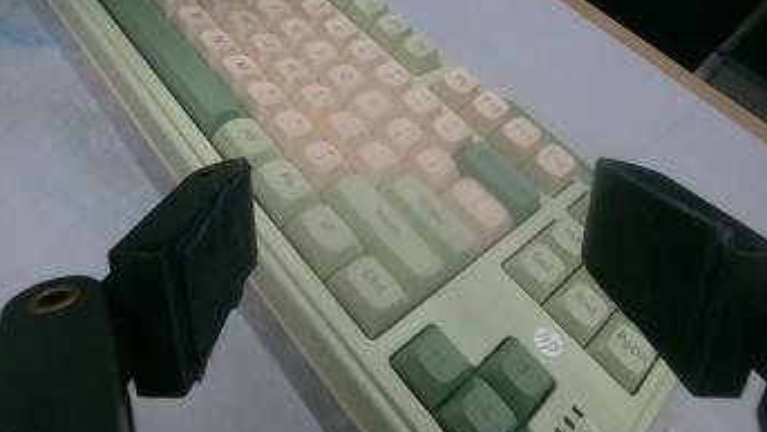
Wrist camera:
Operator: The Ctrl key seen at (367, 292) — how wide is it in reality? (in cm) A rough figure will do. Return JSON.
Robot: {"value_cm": 2}
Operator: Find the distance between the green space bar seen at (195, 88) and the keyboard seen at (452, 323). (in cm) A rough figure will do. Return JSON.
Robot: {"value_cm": 13}
